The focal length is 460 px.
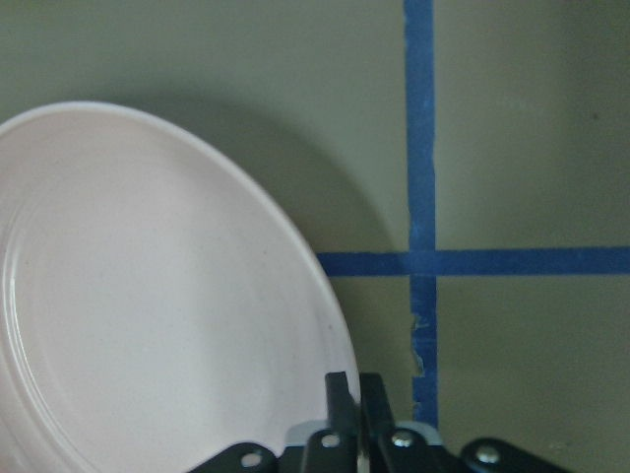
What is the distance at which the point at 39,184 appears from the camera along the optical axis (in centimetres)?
18.9

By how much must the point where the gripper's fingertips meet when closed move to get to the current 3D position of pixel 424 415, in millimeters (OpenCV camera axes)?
(31, 15, 27)

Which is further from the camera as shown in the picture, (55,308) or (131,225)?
(55,308)

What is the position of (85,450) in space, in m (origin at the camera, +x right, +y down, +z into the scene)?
(-0.111, 0.102, 0.217)

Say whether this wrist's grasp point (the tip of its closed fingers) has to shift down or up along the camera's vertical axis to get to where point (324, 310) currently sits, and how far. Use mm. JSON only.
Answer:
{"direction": "up", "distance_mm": 32}

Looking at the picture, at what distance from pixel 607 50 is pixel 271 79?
11.5 cm

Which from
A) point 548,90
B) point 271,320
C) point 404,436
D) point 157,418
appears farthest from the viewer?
point 157,418

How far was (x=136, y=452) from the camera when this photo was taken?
210 millimetres

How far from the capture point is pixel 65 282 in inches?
7.98

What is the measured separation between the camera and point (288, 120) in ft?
0.575

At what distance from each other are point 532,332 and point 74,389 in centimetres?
20.3

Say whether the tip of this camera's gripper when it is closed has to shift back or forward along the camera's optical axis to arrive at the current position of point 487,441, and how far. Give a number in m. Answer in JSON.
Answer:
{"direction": "back", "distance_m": 0.052}

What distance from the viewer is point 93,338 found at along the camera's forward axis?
0.206m

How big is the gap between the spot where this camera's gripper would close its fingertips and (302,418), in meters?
0.027

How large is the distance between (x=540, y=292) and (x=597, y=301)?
0.75 inches

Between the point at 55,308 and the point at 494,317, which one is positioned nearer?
the point at 494,317

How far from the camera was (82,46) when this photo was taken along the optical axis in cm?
18.8

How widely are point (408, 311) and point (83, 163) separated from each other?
14.1cm

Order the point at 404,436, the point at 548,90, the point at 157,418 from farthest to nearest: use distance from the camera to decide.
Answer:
the point at 157,418 → the point at 548,90 → the point at 404,436

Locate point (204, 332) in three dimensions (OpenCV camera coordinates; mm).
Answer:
(-47, 39, 189)

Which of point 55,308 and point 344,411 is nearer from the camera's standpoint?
point 344,411

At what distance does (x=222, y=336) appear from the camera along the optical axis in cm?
18.7

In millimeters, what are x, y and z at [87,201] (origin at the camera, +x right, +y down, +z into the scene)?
(-95, -15, 188)

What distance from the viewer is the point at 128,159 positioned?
176mm

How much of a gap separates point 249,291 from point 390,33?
108 mm

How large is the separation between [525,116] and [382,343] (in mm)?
100

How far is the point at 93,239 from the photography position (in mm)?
193
